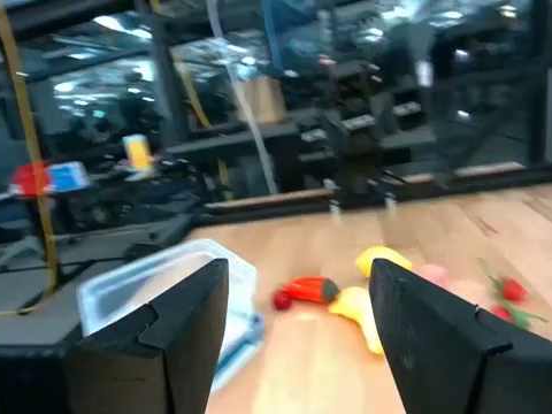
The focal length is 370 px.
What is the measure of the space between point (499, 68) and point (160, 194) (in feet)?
9.373

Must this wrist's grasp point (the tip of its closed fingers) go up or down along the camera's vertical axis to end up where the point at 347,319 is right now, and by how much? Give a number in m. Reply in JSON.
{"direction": "down", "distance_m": 0.103}

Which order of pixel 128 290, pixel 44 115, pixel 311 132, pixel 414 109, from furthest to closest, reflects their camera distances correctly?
pixel 44 115 > pixel 311 132 > pixel 414 109 > pixel 128 290

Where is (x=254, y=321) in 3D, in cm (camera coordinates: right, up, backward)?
(-2.5, -13.3, -43.1)

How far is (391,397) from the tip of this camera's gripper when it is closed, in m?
0.248

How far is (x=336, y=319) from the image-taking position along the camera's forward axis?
1.366 ft

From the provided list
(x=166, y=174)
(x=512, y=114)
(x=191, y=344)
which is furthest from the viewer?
(x=166, y=174)

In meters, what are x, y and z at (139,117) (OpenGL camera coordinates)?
(-1.204, 0.786, -3.261)

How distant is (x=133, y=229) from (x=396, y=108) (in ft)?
11.463

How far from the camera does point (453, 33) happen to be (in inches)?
101.76

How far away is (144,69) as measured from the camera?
3135mm

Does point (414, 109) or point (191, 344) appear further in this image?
point (414, 109)

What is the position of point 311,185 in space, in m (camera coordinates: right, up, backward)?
(0.103, 0.062, -1.105)

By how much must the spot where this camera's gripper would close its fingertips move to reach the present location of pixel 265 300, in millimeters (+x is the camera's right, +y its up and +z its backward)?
(-22, -101, -370)

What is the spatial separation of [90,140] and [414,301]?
12.316 feet

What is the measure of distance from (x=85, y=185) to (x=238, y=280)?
2.018 meters

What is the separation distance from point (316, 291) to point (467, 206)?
370mm

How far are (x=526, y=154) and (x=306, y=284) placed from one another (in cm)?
55.7

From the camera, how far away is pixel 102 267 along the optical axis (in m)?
3.015

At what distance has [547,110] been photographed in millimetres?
656

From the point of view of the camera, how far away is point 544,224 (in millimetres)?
537

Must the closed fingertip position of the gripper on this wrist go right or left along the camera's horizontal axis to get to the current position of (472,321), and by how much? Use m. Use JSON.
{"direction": "right", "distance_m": 0.028}

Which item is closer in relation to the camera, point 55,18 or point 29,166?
point 29,166

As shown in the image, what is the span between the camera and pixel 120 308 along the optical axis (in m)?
0.476

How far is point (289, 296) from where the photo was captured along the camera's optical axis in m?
0.459

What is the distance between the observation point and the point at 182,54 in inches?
103.27
